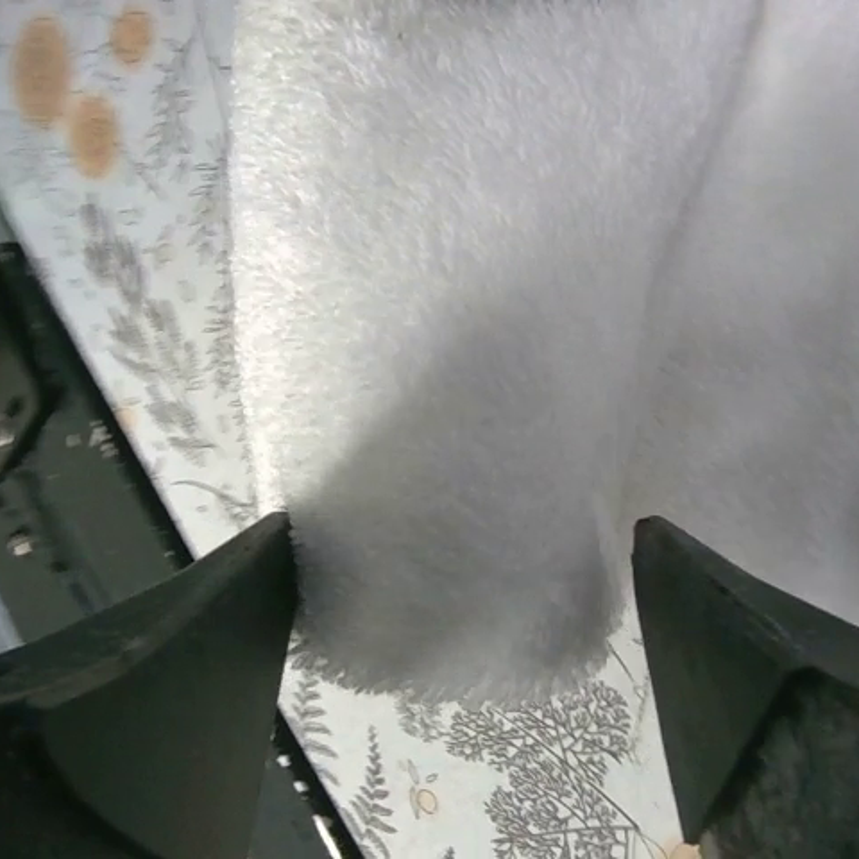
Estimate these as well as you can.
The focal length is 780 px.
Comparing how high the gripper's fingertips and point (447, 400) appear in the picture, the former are lower.
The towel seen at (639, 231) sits 6cm from the gripper's fingertips.
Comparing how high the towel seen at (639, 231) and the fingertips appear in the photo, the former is higher.
